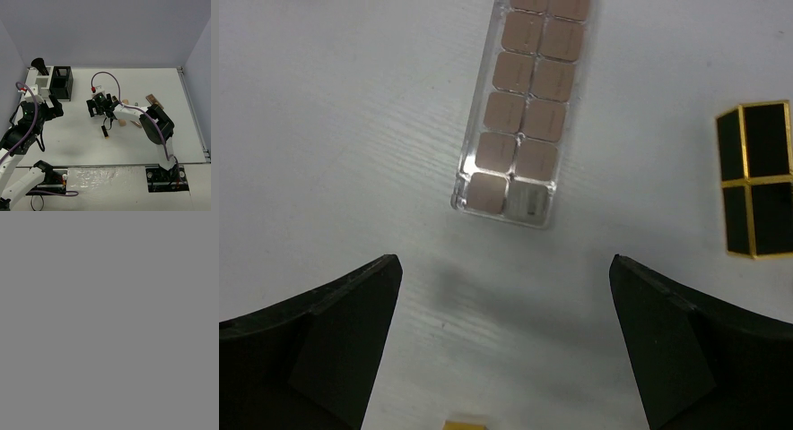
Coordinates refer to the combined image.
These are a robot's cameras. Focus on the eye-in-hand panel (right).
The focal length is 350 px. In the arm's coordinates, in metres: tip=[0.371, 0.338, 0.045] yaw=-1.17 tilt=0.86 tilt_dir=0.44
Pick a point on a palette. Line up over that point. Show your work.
Palette: pixel (524, 115)
Going straight down, the gripper lands at: (507, 252)
Error right in the image ≈ 0.009 m
Error up in the image ≈ 0.071 m
Image right, in the arm's axes = (cos(yaw), sin(yaw)) = (cos(-1.17), sin(-1.17)) = (0.390, -0.921)
Image up, in the arm's axes = (-sin(yaw), cos(yaw)) = (0.921, 0.390)
Move = error right × image right + error up × image up = 0.009 × (0.390, -0.921) + 0.071 × (0.921, 0.390) = (0.069, 0.019) m
Target = tip + move = (0.371, 0.338) + (0.069, 0.019) = (0.440, 0.357) m
Length of the move = √(0.069² + 0.019²) = 0.072 m
Lined up before the move (within 0.02 m)? 0.072 ≥ 0.02, so no
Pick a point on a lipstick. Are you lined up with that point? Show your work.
Lipstick: pixel (754, 179)
Going straight down, the gripper lands at: (507, 252)
Error right in the image ≈ 0.117 m
Error up in the image ≈ 0.036 m
Image right, in the arm's axes = (cos(yaw), sin(yaw)) = (cos(-1.17), sin(-1.17)) = (0.390, -0.921)
Image up, in the arm's axes = (-sin(yaw), cos(yaw)) = (0.921, 0.390)
Move = error right × image right + error up × image up = 0.117 × (0.390, -0.921) + 0.036 × (0.921, 0.390) = (0.079, -0.094) m
Target = tip + move = (0.371, 0.338) + (0.079, -0.094) = (0.450, 0.244) m
Length of the move = √(0.079² + (-0.094)²) = 0.123 m
Lined up (within 0.02 m)? 0.123 ≥ 0.02, so no
